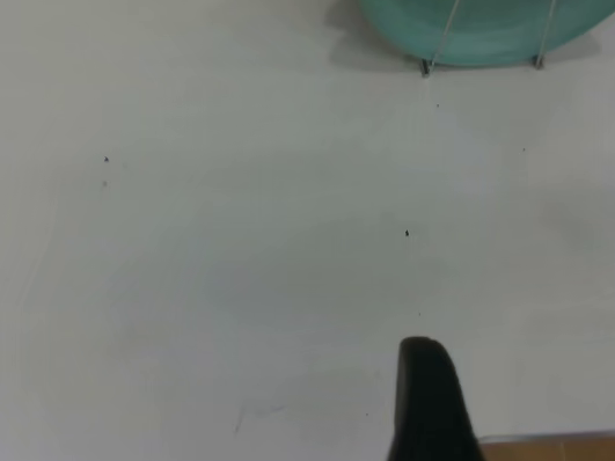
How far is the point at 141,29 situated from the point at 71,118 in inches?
3.69

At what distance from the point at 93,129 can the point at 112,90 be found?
35mm

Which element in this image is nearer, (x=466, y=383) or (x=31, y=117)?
(x=466, y=383)

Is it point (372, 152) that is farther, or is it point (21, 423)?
point (372, 152)

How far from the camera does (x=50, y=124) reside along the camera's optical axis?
0.513 metres

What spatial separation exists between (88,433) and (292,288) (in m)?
0.149

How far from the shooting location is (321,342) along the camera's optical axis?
0.440 metres

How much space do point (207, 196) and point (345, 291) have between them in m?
0.116

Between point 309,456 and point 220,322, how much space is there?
0.322 feet

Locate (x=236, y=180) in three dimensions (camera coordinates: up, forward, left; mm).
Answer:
(35, 491, 49)

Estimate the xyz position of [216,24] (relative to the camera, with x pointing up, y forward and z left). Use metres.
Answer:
(0.161, 0.553, 0.071)

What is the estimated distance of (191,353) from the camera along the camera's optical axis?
1.435 feet

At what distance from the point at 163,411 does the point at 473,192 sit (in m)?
0.247

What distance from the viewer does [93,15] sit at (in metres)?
0.558

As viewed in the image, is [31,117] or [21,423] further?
[31,117]

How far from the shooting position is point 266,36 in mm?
547

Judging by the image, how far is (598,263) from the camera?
1.513 feet

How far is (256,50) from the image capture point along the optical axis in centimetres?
54.1

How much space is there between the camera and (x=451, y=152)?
500 millimetres

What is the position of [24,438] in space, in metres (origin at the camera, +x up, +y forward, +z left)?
(-0.122, 0.416, 0.165)

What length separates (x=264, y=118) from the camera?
1.685 feet
